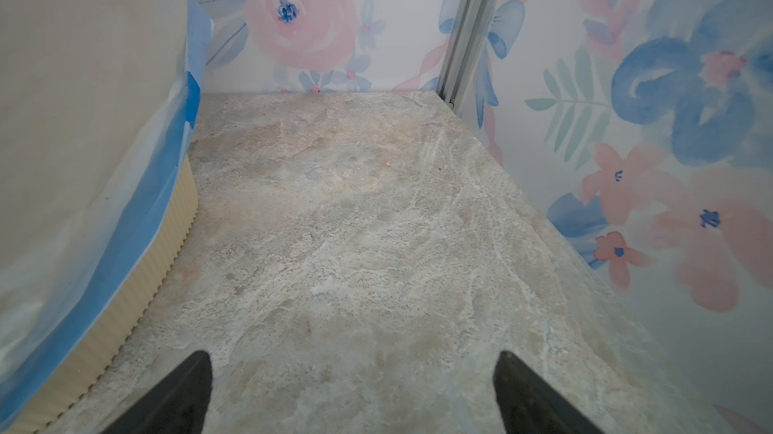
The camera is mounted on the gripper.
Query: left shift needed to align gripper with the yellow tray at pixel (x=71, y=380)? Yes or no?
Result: yes
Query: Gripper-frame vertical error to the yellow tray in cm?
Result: 4.7 centimetres down relative to the gripper axis.
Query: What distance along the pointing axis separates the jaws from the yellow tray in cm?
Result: Approximately 2.6 centimetres.
